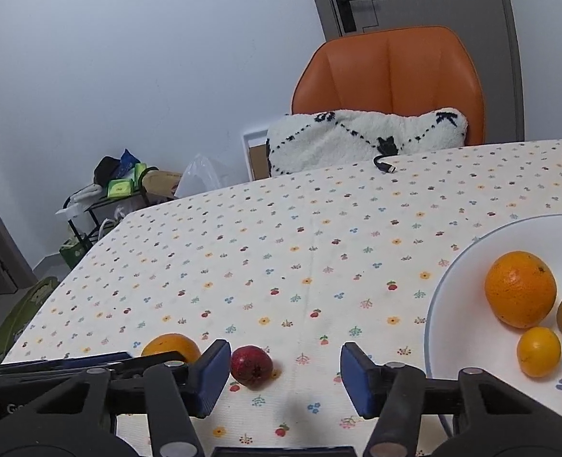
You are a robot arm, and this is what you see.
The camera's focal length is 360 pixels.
**Question:** What's the camera's distance to point (199, 64), in m? Just the number.
**Answer:** 1.56

**Question:** need distance point (420, 223) to point (456, 400)
(Unit: m) Just the number.
**Answer:** 0.24

**Question:** distance from camera to point (420, 223), in m? Just the number.
**Answer:** 0.30

**Question:** What's the spatial distance between point (199, 64) and point (27, 242), in m? Just the number.
**Answer:** 1.93

**Question:** distance camera point (40, 291)
(Unit: m) Just the number.
**Answer:** 2.14

**Question:** What's the 3D distance point (196, 138) to point (40, 291), in m? Just the number.
**Answer:** 1.62

**Question:** Would you say point (196, 138) is behind point (27, 242), depth-wise, from the camera's view?
**Answer:** no

